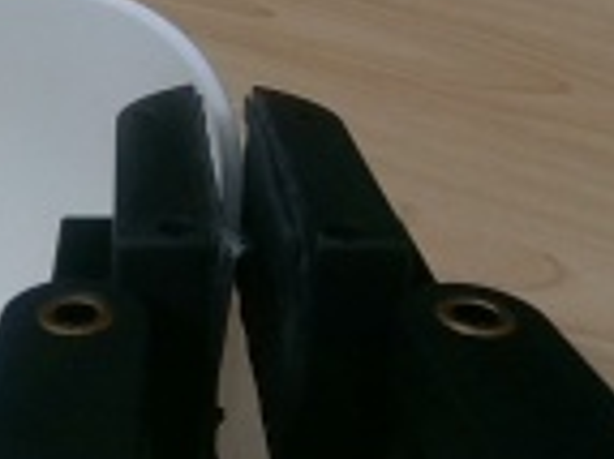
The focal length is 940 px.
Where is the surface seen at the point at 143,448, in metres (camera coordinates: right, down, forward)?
(-0.011, 0.015, 0.063)

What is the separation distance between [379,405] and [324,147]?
26 millimetres

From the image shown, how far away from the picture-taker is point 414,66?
307 mm

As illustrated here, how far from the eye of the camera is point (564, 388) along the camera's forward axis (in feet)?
0.23

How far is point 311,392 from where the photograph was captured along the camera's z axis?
8.1 centimetres

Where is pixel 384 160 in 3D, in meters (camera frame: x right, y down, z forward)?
(0.022, -0.021, 0.287)

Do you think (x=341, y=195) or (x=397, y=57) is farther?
(x=397, y=57)

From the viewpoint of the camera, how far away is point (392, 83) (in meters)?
0.30

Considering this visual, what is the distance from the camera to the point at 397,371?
7.6 centimetres

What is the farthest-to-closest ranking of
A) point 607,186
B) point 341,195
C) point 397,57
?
point 397,57, point 607,186, point 341,195

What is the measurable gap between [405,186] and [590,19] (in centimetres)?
8.8

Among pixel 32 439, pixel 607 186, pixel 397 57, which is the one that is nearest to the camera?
pixel 32 439

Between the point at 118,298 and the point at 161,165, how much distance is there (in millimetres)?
19

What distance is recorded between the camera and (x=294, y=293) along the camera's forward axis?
80 millimetres

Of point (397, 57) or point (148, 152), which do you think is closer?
point (148, 152)

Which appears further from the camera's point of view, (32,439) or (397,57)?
(397,57)

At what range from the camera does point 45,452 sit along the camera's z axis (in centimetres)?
5.7

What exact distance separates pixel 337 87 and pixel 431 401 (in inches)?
9.50

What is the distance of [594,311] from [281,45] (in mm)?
128

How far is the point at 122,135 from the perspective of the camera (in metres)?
0.09

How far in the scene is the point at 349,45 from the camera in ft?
1.03

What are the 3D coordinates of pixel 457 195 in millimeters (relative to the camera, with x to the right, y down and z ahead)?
(41, -11, 280)

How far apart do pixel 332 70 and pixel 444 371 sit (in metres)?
0.25
